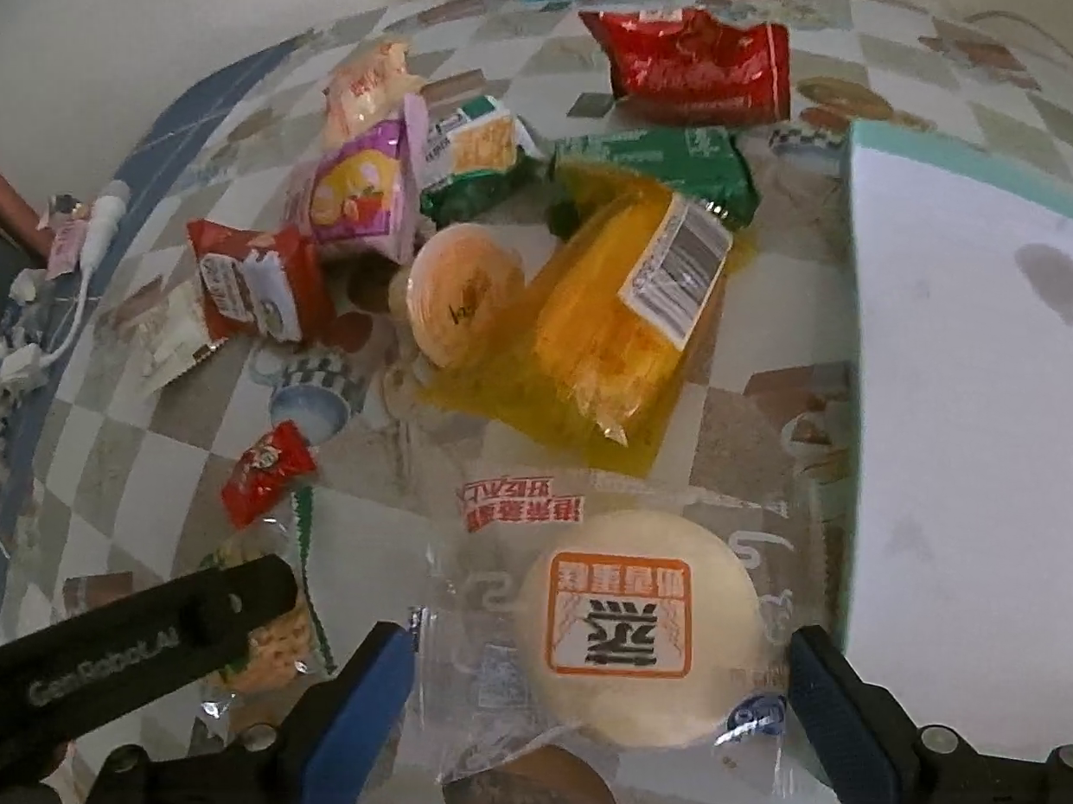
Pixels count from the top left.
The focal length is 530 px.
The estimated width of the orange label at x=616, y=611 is 3cm.
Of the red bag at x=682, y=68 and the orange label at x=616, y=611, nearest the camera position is the orange label.
